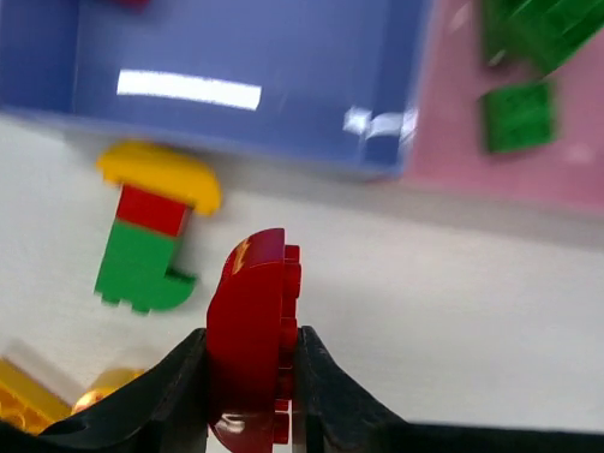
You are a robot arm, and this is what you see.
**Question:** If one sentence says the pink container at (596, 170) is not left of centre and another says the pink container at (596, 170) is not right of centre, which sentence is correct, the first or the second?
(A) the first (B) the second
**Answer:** A

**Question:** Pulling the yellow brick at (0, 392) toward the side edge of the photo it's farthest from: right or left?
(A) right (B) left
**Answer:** A

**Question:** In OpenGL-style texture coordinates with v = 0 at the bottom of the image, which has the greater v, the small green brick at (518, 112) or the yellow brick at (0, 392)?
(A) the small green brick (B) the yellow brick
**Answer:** A

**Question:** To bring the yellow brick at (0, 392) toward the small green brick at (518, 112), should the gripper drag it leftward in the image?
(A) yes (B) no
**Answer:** B

